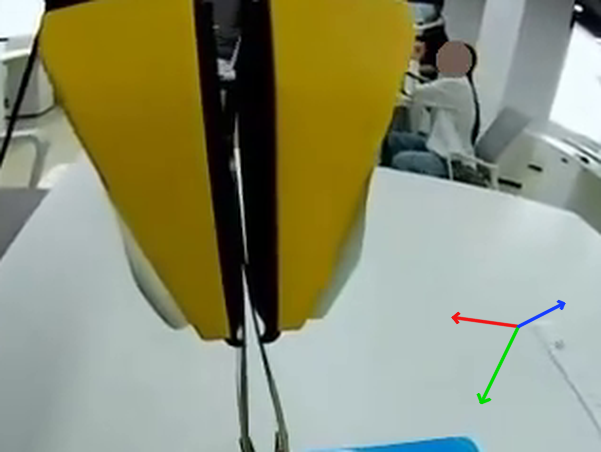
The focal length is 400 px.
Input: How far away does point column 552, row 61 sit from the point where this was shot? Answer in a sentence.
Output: Its depth is about 138.4 inches.
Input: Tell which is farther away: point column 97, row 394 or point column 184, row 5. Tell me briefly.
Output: point column 97, row 394
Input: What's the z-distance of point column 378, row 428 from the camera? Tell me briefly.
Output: 9.8 inches, roughly.
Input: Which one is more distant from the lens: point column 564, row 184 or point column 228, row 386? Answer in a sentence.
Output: Point column 564, row 184, it's more distant.
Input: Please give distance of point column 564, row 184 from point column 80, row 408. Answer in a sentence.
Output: The distance is about 129.6 inches.
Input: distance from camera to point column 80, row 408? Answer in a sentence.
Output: That's 8.3 inches.
